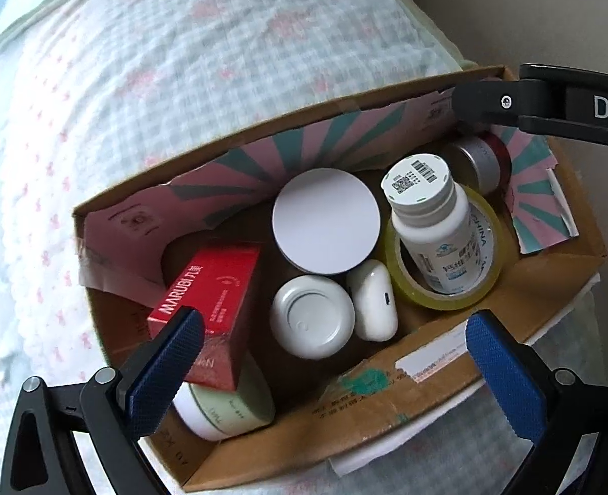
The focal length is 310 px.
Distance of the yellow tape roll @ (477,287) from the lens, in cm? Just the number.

19.7

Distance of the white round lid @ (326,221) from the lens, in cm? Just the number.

19.2

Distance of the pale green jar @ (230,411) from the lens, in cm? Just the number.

15.9

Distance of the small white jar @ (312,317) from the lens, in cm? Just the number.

19.0

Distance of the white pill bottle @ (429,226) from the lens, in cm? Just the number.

16.4

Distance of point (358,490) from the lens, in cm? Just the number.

20.3

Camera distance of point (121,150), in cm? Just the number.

25.2

